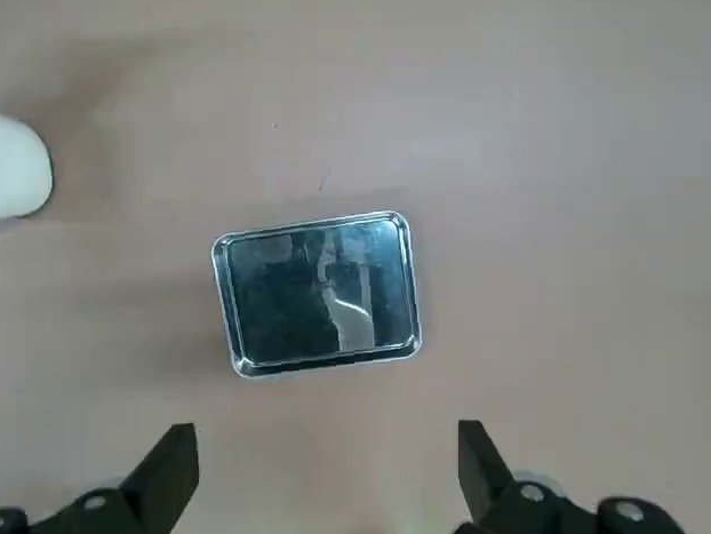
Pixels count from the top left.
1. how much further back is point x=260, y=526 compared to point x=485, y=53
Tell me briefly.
98 millimetres behind.
